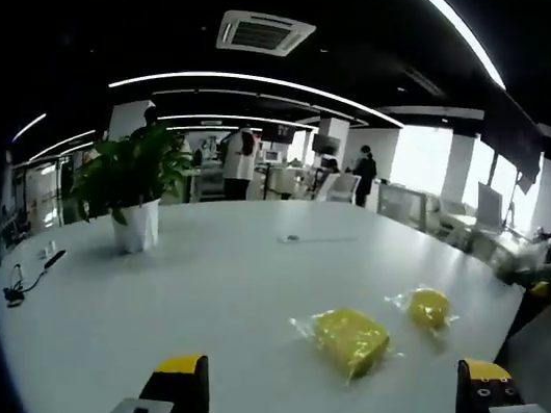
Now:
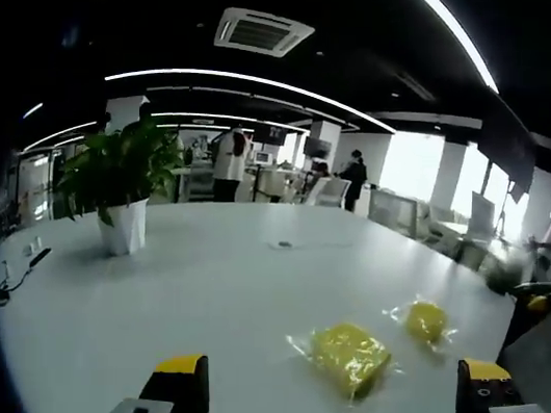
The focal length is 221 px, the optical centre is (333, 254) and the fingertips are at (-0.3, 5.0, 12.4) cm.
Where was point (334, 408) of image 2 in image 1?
[334, 387]
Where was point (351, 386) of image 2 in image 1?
[350, 366]
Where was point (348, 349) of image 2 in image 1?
[348, 331]
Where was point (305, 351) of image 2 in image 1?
[308, 333]
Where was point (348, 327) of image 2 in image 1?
[348, 311]
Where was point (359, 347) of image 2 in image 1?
[359, 330]
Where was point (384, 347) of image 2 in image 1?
[382, 329]
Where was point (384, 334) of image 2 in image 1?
[386, 320]
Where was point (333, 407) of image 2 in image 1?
[333, 386]
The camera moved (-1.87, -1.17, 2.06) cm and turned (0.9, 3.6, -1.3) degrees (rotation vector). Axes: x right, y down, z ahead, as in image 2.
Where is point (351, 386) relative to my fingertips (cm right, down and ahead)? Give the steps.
Same point in image 1: (350, 366)
Lens distortion: too large to triangulate
Estimated depth ≈ 21.9 cm
Right of the camera ≈ 2.1 cm
Down from the camera ≈ 15.0 cm
Offset = (right, down, depth) − fingertips = (2.1, 15.0, 21.9) − (-0.3, 5.0, 12.4) = (2.4, 10.0, 9.5) cm
If I closed now, would that point be between the fingertips? no
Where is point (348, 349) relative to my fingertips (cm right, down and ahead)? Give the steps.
Same point in image 1: (348, 331)
Lens distortion: small
Without the rotation = (348, 331) rotated by (-0.9, -3.6, 1.3) degrees = (332, 335)
Disparity in x = 332 − 348 = -16 px
Pixels from centre = 332 − 333 = -1 px
Depth = (focal length × move right − pixels from centre × move ahead) / disparity = (221 × (-1.87) − (-1) × 2.06) / (-16) = (-413.27 − (-2.06)) / (-16) = -411.21 / (-16) = 25.7 cm
Right of the camera ≈ 1.8 cm
Down from the camera ≈ 11.8 cm
Offset = (right, down, depth) − fingertips = (1.8, 11.8, 25.7) − (-0.3, 5.0, 12.4) = (2.1, 6.8, 13.3) cm
If I closed now, would that point be between the fingertips? no
